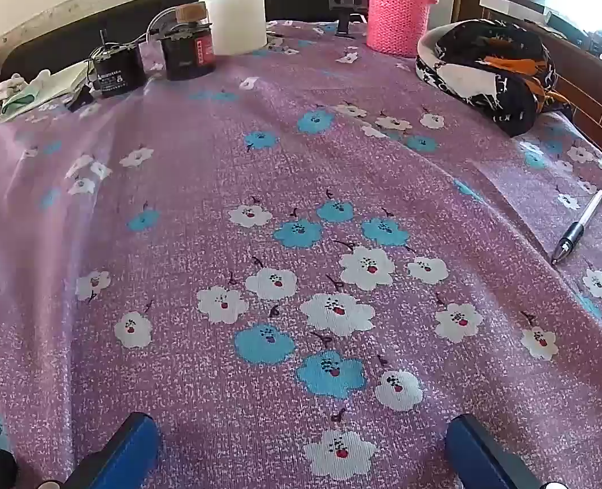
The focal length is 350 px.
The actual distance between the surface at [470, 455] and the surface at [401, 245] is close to 10.3 centimeters.
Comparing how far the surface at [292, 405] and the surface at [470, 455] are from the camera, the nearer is the surface at [470, 455].
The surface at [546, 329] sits 12.8 centimeters from the camera.
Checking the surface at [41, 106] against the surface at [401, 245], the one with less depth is the surface at [401, 245].
